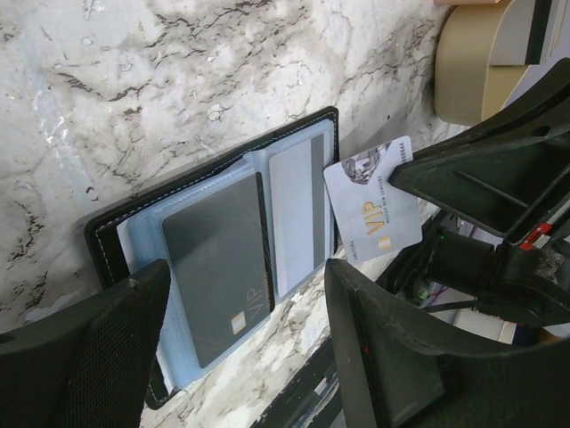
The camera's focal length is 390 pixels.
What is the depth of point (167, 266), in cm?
14.2
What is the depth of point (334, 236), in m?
0.263
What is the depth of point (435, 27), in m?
0.301
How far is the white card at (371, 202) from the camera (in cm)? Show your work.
Physical size ≈ 4.6 cm
Edge pixels: (334, 213), (406, 193)
Size in the image = √((406 − 334)² + (213 − 193)²) = 75 px
Depth = focal length × physical size / size in the image = 390 × 4.6 / 75 = 23.9 cm
